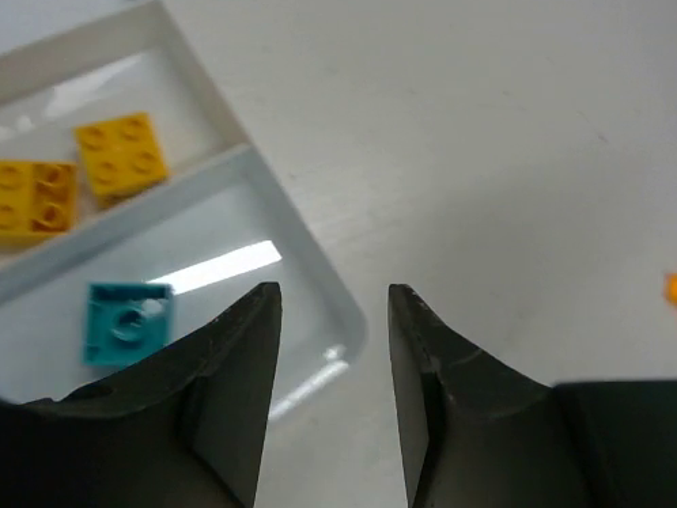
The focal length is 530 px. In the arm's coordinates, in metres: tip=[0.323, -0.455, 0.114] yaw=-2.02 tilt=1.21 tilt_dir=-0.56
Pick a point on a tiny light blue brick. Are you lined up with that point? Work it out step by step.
Tiny light blue brick: at (128, 314)
Spot straight below the gripper: (290, 337)
Offset right in the picture ≈ -0.067 m
Offset up in the picture ≈ 0.004 m
Picture right, in the arm's axes = (cos(yaw), sin(yaw)) = (cos(-2.02), sin(-2.02)) = (-0.434, -0.901)
Picture up, in the arm's axes = (-sin(yaw), cos(yaw)) = (0.901, -0.434)
Move = offset right × picture right + offset up × picture up = -0.067 × (-0.434, -0.901) + 0.004 × (0.901, -0.434) = (0.033, 0.059) m
New position = tip + move = (0.323, -0.455) + (0.033, 0.059) = (0.356, -0.396) m
Distance to move = √(0.033² + 0.059²) = 0.068 m
Lined up (within 0.02 m)? 0.068 ≥ 0.02, so no
